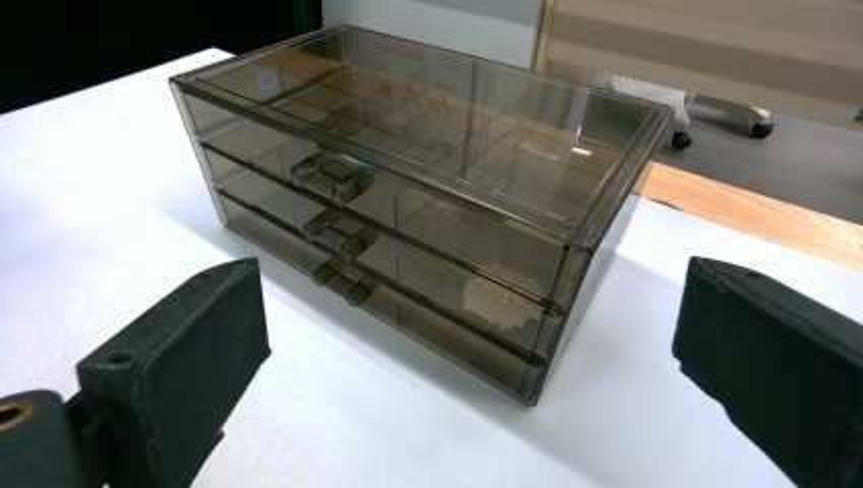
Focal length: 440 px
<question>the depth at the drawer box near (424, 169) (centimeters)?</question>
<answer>It's 17.3 cm away.</answer>
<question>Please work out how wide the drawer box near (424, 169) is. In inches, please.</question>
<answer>Close to 6.4 in.</answer>
